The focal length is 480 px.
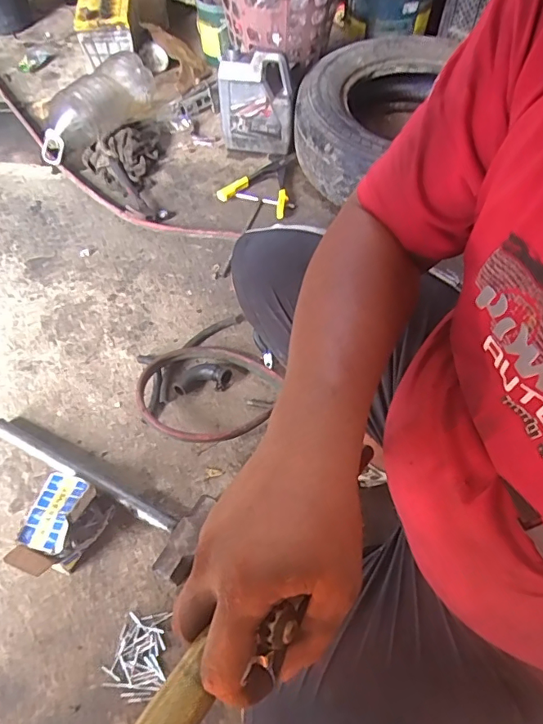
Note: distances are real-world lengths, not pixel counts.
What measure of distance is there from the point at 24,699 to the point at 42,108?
156.2 cm

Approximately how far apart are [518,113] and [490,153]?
30mm

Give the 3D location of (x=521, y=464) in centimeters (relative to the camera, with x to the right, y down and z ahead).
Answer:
(15.7, 6.5, 30.4)

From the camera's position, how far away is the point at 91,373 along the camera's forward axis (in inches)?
40.36

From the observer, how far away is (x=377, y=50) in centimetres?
147.8

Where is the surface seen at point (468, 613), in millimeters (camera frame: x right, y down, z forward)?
(155, 198, 380)

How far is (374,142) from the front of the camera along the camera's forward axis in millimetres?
1181

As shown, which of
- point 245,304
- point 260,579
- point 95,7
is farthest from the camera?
point 95,7

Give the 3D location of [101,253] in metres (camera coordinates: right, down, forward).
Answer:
(-0.422, -0.270, 1.203)

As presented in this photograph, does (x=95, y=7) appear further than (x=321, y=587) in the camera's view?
Yes

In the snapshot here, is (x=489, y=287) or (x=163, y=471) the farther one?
(x=163, y=471)

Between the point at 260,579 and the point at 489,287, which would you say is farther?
the point at 489,287

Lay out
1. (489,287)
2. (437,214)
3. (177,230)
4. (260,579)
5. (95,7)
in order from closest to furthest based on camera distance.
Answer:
(260,579) < (489,287) < (437,214) < (177,230) < (95,7)

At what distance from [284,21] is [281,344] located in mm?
1233

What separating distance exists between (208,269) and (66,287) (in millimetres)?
337

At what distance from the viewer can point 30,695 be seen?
0.728 metres

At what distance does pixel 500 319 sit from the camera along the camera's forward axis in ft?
0.980

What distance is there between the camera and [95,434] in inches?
37.47

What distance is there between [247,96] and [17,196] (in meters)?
0.688

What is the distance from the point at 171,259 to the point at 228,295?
0.616 feet

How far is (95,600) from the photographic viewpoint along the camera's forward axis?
79.7cm

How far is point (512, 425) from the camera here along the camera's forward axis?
1.019 ft

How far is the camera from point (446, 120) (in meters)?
0.318
